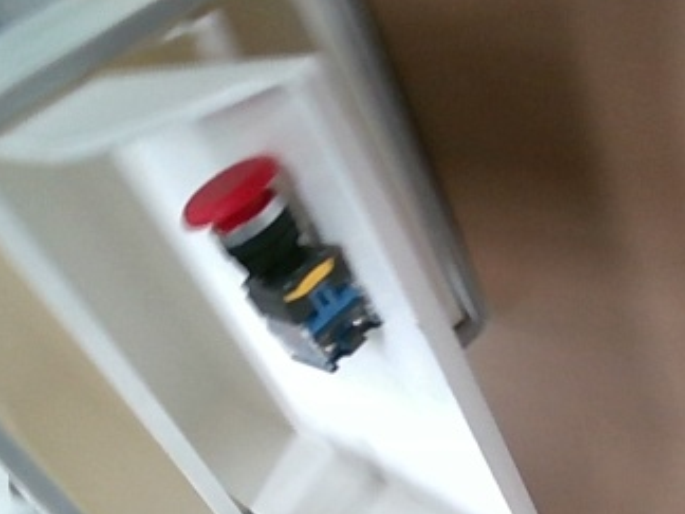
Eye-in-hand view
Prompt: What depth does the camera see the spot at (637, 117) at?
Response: Approximately 14.1 inches.

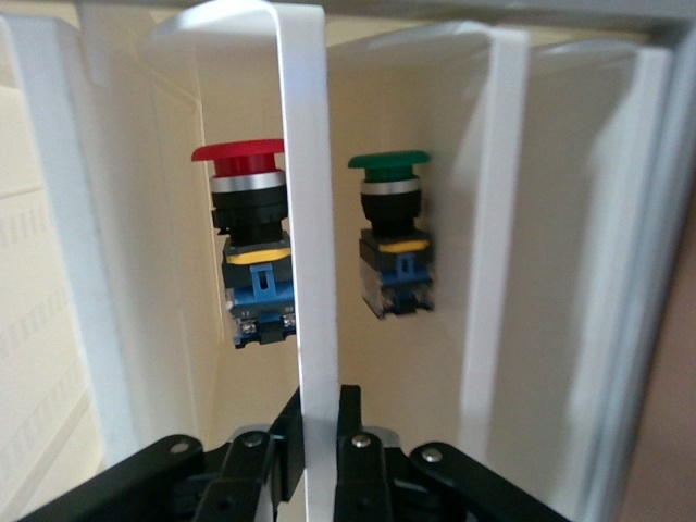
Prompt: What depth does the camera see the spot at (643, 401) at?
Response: Approximately 7.6 inches.

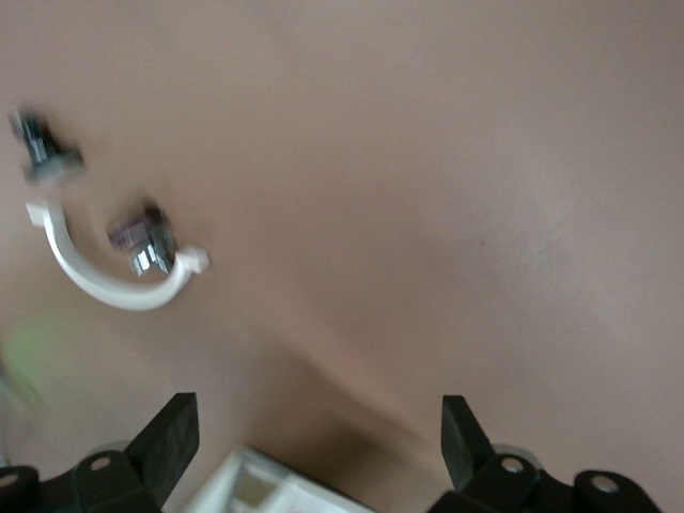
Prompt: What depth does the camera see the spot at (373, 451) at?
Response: Approximately 23.9 inches.

